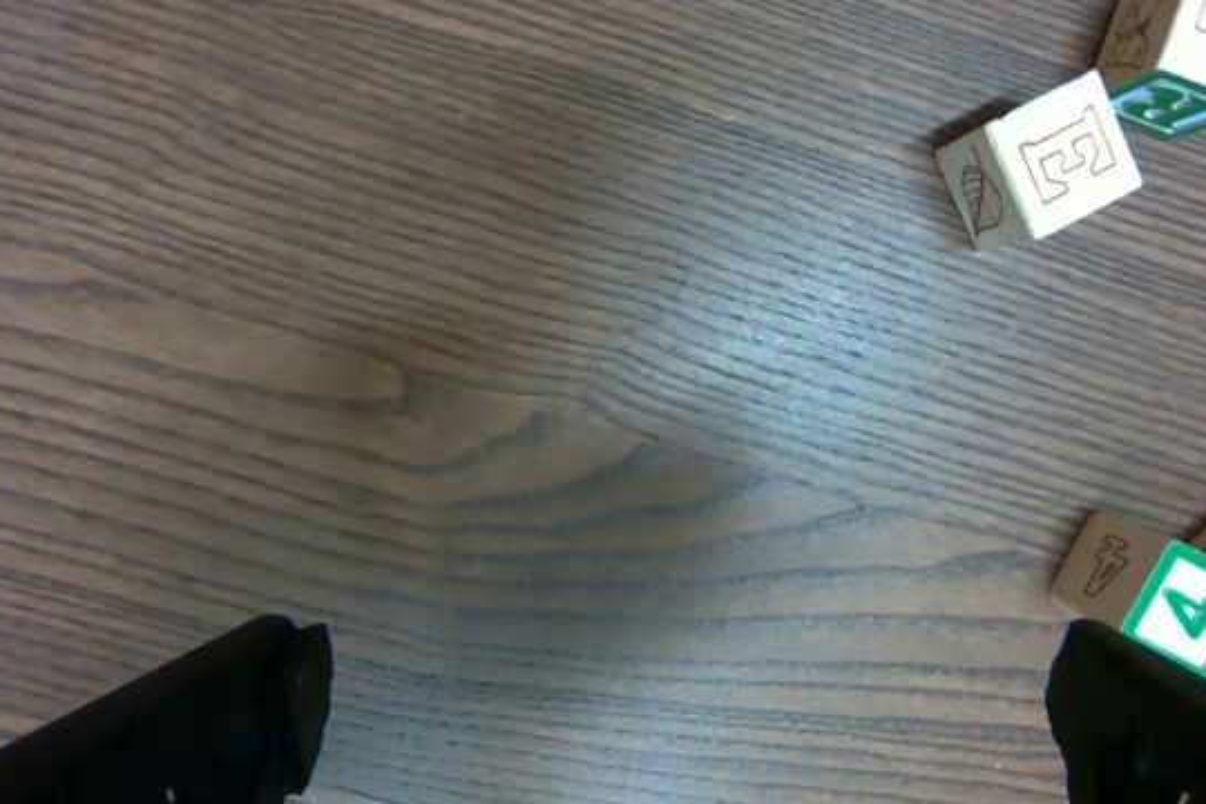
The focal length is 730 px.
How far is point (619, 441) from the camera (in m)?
0.201
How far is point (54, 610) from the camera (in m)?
0.195
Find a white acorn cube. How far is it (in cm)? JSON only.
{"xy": [1039, 168], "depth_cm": 17.2}
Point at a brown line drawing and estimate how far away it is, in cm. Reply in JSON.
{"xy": [979, 188], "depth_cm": 18.6}
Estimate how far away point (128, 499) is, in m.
0.194
